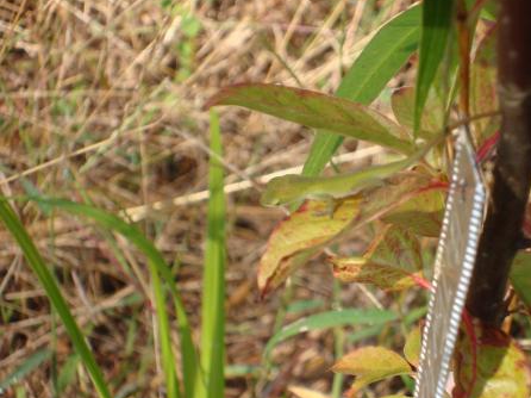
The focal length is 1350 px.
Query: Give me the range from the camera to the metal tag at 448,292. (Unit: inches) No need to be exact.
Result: ~17 in
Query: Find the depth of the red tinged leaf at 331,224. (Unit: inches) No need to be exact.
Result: ~18 in
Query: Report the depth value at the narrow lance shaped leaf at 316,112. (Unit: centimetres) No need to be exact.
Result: ~46 cm
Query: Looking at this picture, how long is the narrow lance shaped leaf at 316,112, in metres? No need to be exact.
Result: ~0.07 m
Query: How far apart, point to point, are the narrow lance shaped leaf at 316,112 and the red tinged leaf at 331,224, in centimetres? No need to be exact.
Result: ~4 cm
